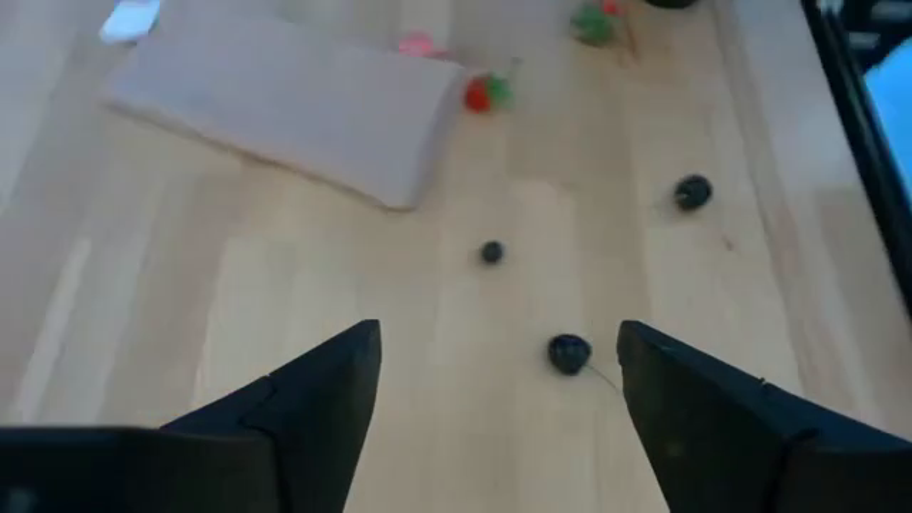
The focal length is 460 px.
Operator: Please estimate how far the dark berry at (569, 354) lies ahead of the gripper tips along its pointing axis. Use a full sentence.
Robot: The along-axis distance from the fingertips to the dark berry at (569, 354) works out to 147 millimeters.
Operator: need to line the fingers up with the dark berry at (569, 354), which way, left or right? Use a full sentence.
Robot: With the gripper as reference, the dark berry at (569, 354) sits to the right.
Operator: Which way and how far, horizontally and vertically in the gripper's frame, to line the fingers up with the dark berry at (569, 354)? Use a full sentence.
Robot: The in-plane displacement from the gripper axis to the dark berry at (569, 354) amounts to 55 millimeters right and 93 millimeters down.
